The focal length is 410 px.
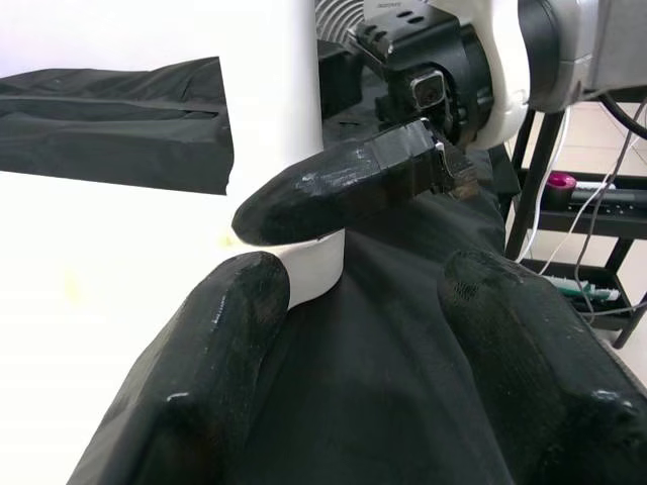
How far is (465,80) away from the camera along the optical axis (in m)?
0.134

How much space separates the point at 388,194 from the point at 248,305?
0.062 metres

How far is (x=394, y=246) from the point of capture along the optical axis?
21.7cm

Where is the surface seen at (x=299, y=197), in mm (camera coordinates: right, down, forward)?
(-7, -12, 114)

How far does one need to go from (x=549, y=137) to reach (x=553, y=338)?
0.774 m

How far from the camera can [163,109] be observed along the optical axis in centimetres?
38.9

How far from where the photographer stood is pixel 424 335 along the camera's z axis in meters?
0.169

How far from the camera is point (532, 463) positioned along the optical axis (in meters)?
0.062

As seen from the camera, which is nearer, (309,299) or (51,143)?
(309,299)

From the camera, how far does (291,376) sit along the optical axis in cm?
15.7

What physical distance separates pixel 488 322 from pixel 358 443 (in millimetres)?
81

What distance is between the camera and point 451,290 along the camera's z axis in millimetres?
94

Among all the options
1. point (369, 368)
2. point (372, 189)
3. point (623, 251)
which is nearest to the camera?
point (372, 189)

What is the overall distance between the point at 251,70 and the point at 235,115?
0.019 metres

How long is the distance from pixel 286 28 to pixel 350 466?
0.141m

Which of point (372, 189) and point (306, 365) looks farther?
point (306, 365)

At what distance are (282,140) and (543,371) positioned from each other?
0.114 m

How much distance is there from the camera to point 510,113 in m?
0.139

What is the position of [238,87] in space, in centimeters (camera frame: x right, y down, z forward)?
(-3.1, -5.3, 14.3)

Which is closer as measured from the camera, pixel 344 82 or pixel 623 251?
pixel 344 82

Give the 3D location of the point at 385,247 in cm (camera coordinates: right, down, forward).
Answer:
(3.1, 0.4, 21.7)

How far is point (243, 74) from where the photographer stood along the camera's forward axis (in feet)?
0.457

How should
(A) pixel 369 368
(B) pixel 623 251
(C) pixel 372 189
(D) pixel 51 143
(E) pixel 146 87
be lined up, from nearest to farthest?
(C) pixel 372 189
(A) pixel 369 368
(D) pixel 51 143
(E) pixel 146 87
(B) pixel 623 251
